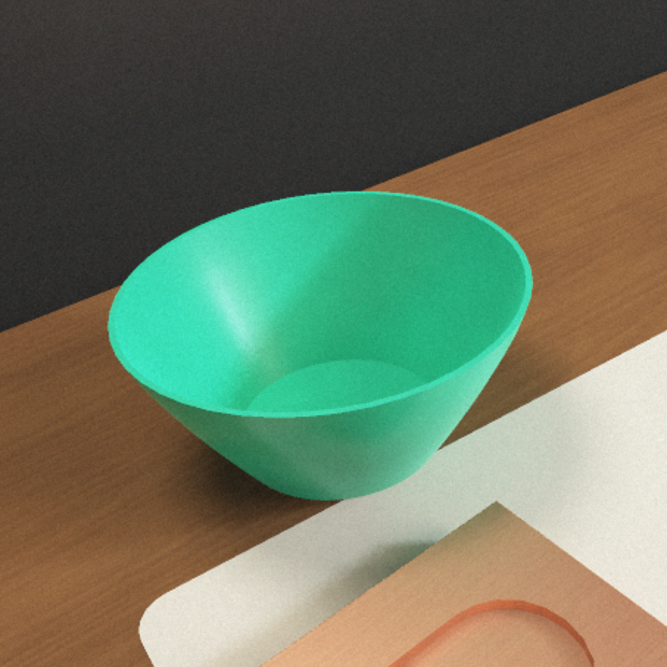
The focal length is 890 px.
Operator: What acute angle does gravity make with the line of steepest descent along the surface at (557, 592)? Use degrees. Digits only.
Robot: 90
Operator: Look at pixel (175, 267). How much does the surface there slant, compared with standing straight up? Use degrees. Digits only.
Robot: 20
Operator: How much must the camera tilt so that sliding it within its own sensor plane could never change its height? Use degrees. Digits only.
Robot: 56
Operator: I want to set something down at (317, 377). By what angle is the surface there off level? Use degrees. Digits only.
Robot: 0
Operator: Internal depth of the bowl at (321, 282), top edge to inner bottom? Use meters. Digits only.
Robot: 0.06
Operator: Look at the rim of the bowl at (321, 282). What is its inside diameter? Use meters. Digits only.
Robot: 0.15
